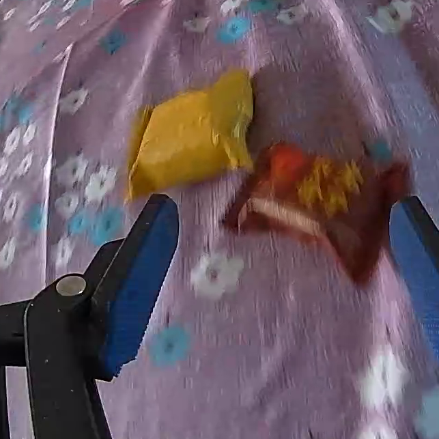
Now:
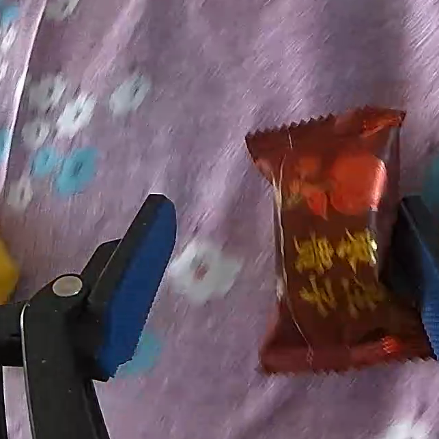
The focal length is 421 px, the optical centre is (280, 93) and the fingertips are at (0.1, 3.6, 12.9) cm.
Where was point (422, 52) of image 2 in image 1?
[351, 87]
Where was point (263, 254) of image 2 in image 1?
[258, 252]
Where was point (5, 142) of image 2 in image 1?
[41, 216]
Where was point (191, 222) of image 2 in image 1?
[202, 242]
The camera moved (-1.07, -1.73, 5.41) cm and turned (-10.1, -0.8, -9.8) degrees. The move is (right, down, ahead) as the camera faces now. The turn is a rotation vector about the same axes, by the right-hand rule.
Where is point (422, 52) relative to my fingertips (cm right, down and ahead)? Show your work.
Same point in image 1: (351, 87)
Lens distortion: too large to triangulate
Depth ≈ 14.2 cm
Right of the camera ≈ 5.0 cm
Down from the camera ≈ -1.4 cm
Offset = (right, down, depth) - fingertips = (5.0, -1.4, 14.2) - (0.1, 3.6, 12.9) = (4.9, -5.0, 1.3) cm
Would the fingertips close on that exact spot? no
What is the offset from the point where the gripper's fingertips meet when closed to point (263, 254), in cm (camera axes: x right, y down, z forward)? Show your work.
Same point in image 1: (258, 252)
Lens distortion: small
With the camera's turn undone = (258, 252) rotated by (10.1, 0.8, 9.8) degrees = (245, 167)
Disparity in y = 167 - 254 = -87 px
Pixels from centre = 167 - 93 = 74 px
Depth = (focal length × move down - pixels from centre × move ahead) / disparity = (421 × (-1.73) - 74 × 5.41) / (-87) = (-728.33 - 400.34) / (-87) = -1128.67 / (-87) = 13.0 cm
Right of the camera ≈ -0.6 cm
Down from the camera ≈ 5.3 cm
Offset = (right, down, depth) - fingertips = (-0.6, 5.3, 13.0) - (0.1, 3.6, 12.9) = (-0.7, 1.7, 0.1) cm
Would the fingertips close on that exact spot? maybe
